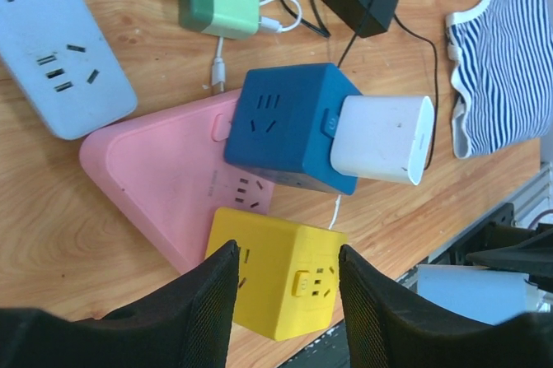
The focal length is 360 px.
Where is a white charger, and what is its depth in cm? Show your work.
Location: (381, 144)
Edge pixels: (376, 178), (388, 96)
Span in the image = √((388 - 376)² + (178 - 96)²) = 83 px
True span ≈ 4.1 cm
Distance = focal length × true span / span in the image = 360 × 4.1 / 83 = 17.8 cm
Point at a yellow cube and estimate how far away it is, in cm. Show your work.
Location: (288, 250)
Edge pixels: (258, 333), (283, 220)
Span in the image = √((283 - 258)² + (333 - 220)²) = 116 px
True span ≈ 5.7 cm
Distance = focal length × true span / span in the image = 360 × 5.7 / 116 = 17.7 cm
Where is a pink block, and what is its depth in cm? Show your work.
Location: (152, 156)
Edge pixels: (155, 113), (205, 252)
Span in the image = √((205 - 155)² + (252 - 113)²) = 148 px
True span ≈ 8.0 cm
Distance = focal length × true span / span in the image = 360 × 8.0 / 148 = 19.5 cm
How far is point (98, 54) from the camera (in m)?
0.174
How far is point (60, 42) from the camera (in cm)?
16.3
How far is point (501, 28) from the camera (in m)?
0.489
